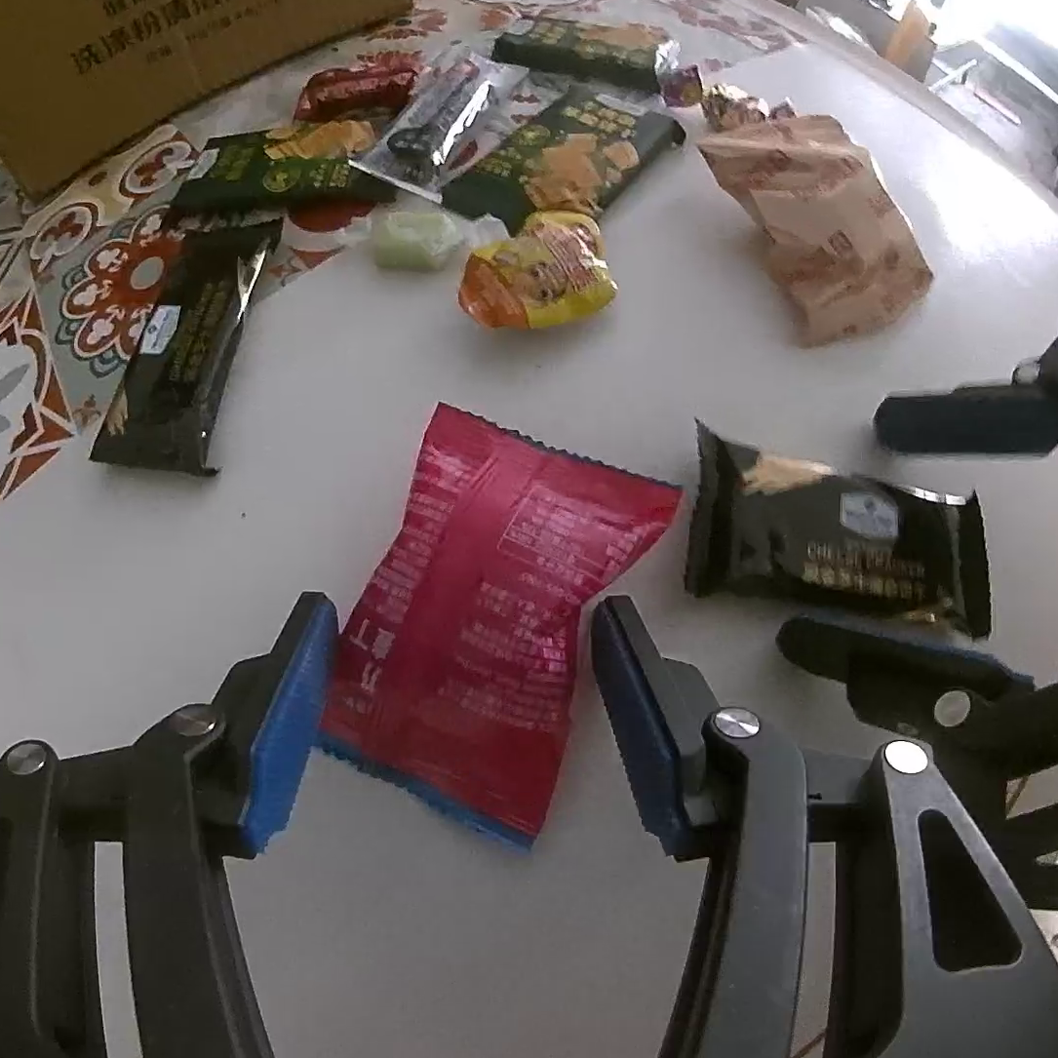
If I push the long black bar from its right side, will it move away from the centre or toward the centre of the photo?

away from the centre

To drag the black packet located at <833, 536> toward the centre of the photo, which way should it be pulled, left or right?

left

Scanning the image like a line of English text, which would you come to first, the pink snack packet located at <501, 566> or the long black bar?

the long black bar

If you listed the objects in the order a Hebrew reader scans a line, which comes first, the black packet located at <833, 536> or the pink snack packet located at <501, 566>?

the black packet

